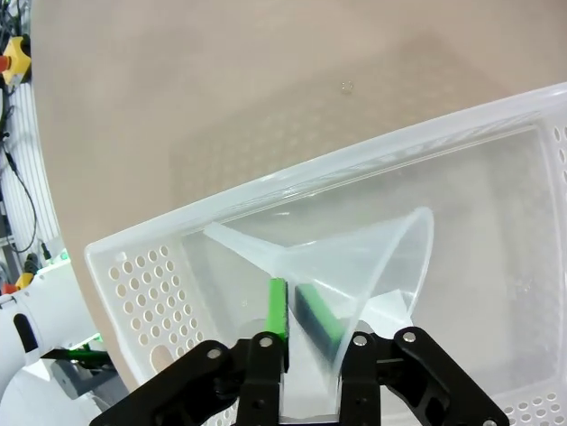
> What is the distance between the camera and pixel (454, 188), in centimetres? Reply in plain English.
17 cm from the camera.
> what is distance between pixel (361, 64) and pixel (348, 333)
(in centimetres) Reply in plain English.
Somewhere around 14 cm.
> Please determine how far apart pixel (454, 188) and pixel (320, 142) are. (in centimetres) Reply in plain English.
Around 8 cm.
